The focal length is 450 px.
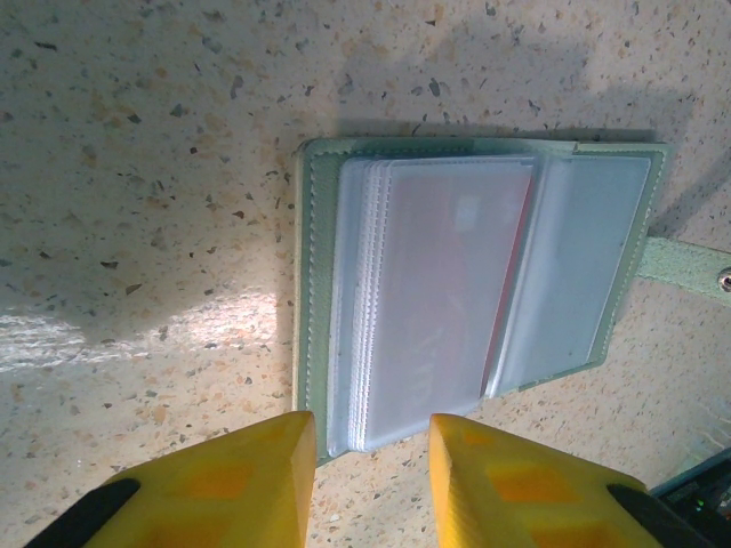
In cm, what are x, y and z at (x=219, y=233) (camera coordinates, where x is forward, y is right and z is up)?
(10.9, -3.6, 1.0)

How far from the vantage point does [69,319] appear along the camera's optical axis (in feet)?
0.328

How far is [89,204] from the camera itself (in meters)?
0.093

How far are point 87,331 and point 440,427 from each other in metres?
0.083

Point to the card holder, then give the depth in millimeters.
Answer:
(457, 285), 139 millimeters

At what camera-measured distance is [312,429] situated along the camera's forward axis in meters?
0.087

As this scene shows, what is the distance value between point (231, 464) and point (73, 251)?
0.060 metres

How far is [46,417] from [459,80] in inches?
5.43

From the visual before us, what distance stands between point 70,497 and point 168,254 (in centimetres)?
7.2

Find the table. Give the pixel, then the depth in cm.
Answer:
(137, 228), 10.0 cm

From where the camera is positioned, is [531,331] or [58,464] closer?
[58,464]

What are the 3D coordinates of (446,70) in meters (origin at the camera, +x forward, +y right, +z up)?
(0.122, 0.022, 0.056)

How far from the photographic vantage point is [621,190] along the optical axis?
0.169 m

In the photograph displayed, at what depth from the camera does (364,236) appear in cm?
11.6

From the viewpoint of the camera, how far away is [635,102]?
0.166m

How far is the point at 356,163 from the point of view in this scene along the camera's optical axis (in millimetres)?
108

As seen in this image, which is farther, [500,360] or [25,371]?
[500,360]

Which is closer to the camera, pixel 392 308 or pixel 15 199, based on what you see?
pixel 15 199

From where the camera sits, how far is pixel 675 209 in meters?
0.208
